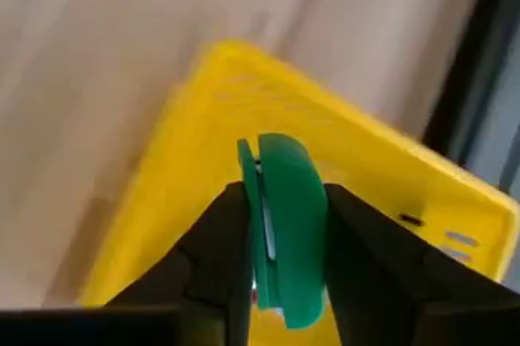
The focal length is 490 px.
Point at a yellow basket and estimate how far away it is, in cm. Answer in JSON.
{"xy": [209, 148], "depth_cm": 18.6}
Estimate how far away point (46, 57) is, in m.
0.160
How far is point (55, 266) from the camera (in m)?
0.166
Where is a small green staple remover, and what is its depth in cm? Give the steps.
Pixel: (283, 222)
Edge pixels: (278, 133), (299, 329)
Span in pixels = √((299 - 278)² + (329 - 133)²) = 197 px
True span ≈ 4.0 cm
Distance = focal length · true span / span in pixels = 490 · 4.0 / 197 = 9.9 cm
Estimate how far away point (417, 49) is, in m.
0.238
